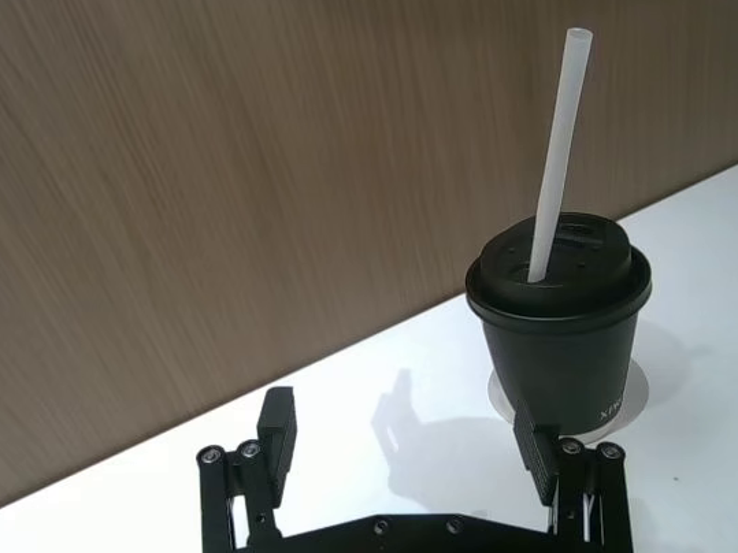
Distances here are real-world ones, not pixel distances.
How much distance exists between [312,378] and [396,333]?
7.7 centimetres

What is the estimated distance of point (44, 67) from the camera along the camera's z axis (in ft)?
0.945

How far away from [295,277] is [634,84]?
339 mm

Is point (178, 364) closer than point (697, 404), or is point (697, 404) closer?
point (697, 404)

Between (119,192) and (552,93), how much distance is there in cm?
32.8

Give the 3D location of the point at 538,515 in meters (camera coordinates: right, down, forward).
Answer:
(0.087, 0.122, 0.268)

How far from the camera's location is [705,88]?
50.5cm

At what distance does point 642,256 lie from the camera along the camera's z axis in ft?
0.859

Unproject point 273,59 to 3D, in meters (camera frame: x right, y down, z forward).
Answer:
(-0.058, -0.132, 0.335)

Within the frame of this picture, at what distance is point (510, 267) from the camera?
0.264 meters

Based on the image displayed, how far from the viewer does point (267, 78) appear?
337 mm

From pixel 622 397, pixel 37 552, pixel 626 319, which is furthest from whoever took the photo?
pixel 37 552

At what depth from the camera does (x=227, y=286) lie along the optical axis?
0.371 meters

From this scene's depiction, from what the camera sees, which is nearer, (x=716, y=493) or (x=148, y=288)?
(x=716, y=493)

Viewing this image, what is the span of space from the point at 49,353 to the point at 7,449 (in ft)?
0.237

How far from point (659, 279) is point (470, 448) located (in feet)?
0.725

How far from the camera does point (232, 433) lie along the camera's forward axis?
0.376 meters

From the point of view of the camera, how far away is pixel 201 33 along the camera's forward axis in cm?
31.4

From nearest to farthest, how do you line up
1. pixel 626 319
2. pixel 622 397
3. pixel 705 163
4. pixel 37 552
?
pixel 626 319 < pixel 622 397 < pixel 37 552 < pixel 705 163

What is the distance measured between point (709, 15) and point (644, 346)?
32.7 cm

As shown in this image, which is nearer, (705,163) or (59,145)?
(59,145)

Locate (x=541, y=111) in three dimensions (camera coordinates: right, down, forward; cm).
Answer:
(13.9, -13.3, 43.4)

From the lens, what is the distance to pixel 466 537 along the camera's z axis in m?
0.105
